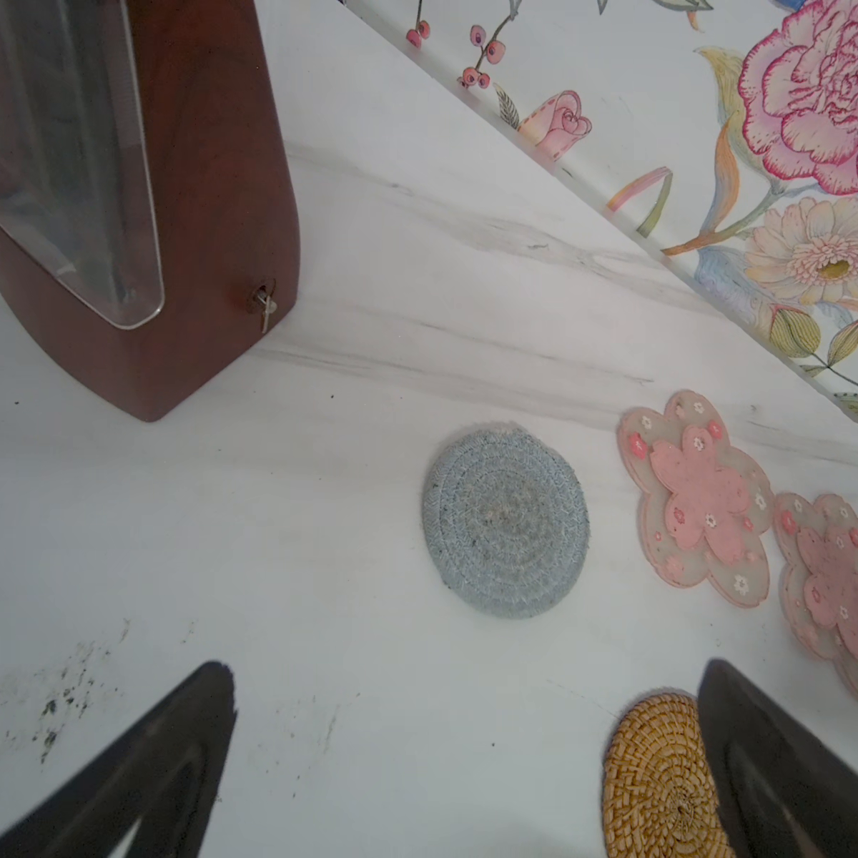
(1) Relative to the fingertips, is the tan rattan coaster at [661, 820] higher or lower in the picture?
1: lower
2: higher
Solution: 1
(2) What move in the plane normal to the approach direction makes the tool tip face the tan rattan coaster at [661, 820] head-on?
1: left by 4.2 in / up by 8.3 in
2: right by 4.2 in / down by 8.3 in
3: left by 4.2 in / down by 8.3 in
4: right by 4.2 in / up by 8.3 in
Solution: 2
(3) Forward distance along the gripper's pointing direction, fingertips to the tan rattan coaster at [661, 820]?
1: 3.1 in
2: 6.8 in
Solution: 1
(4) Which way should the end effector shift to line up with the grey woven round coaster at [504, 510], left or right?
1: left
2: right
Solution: 2
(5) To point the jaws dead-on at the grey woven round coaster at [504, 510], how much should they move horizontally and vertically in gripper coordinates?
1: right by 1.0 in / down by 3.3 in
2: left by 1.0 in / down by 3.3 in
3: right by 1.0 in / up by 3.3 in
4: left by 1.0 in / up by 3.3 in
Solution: 1
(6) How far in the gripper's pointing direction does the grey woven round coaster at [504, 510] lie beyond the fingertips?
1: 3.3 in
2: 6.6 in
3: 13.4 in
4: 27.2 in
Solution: 2
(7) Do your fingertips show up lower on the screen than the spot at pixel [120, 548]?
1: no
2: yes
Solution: 2
